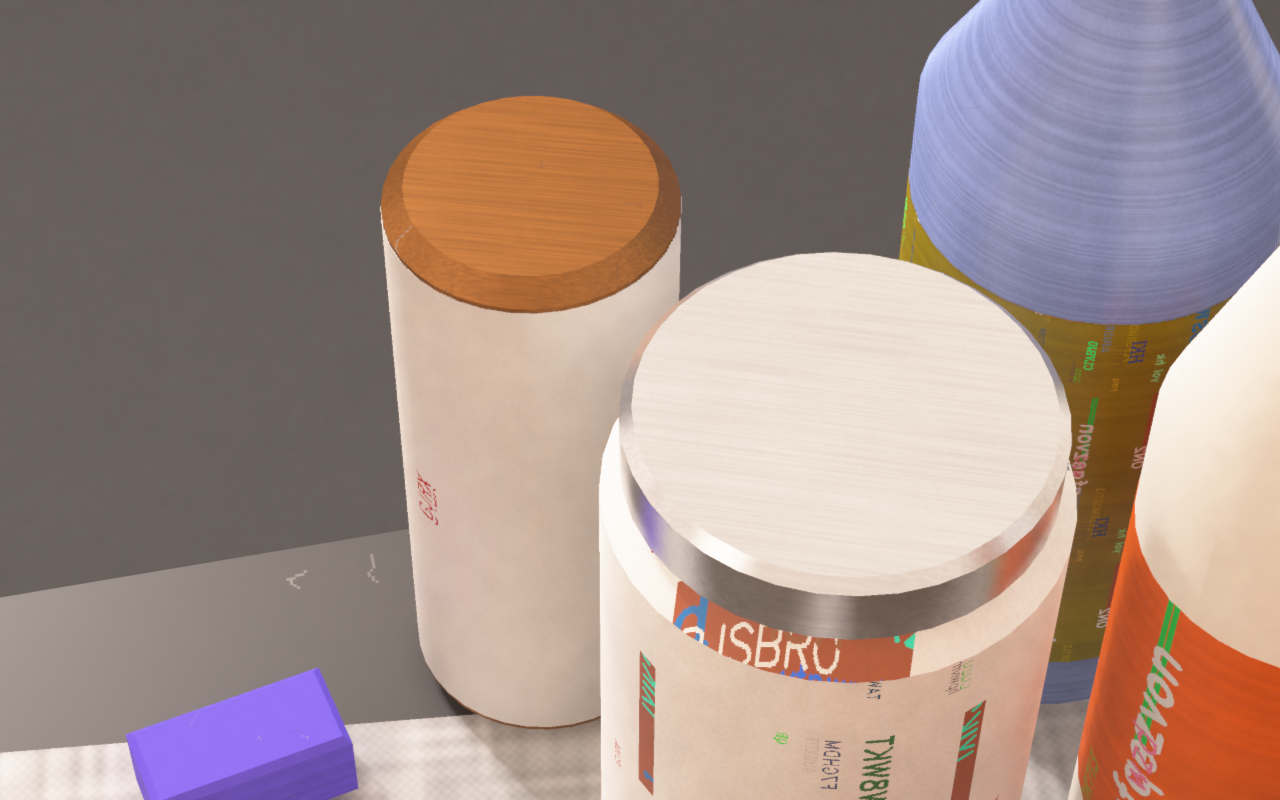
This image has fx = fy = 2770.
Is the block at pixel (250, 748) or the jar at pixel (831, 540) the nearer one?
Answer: The jar
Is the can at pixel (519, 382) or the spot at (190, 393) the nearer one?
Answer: The can at pixel (519, 382)
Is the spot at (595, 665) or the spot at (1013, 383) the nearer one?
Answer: The spot at (1013, 383)
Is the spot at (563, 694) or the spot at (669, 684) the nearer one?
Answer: The spot at (669, 684)
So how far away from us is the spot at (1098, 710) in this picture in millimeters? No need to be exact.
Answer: 497 mm
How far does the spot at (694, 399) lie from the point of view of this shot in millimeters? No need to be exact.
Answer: 436 mm
